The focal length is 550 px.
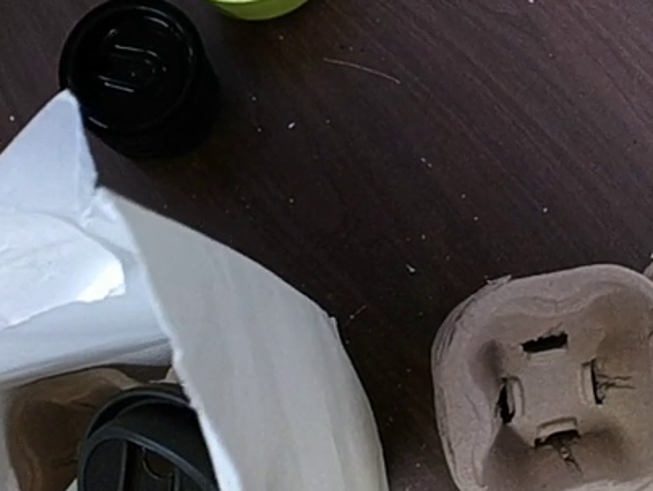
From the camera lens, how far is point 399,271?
0.33 meters

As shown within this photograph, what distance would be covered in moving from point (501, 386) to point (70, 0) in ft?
1.46

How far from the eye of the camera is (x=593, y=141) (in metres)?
0.33

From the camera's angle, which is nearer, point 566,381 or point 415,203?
point 566,381

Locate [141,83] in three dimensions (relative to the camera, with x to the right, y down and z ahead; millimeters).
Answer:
(-113, -99, 313)

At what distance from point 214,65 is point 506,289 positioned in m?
0.27

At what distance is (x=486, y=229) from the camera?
1.069 feet

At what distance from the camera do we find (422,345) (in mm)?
316

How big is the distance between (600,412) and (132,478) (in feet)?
0.68

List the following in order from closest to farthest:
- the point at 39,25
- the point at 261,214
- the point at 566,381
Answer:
1. the point at 566,381
2. the point at 261,214
3. the point at 39,25

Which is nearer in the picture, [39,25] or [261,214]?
[261,214]

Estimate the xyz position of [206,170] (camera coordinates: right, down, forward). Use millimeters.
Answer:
(-79, -49, 356)

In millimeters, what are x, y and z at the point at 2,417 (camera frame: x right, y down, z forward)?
(-181, 98, 262)

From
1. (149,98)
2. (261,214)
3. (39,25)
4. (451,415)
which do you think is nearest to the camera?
(451,415)

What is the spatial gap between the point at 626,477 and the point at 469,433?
0.242 feet

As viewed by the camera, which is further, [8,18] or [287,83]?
[8,18]

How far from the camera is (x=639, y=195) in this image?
0.32 metres

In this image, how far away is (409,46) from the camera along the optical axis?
14.14 inches

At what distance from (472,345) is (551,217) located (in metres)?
0.15

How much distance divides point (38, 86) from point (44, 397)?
25.8 centimetres

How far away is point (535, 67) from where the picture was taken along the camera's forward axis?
0.35m

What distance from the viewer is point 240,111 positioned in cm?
36.3

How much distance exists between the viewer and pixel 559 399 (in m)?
0.24
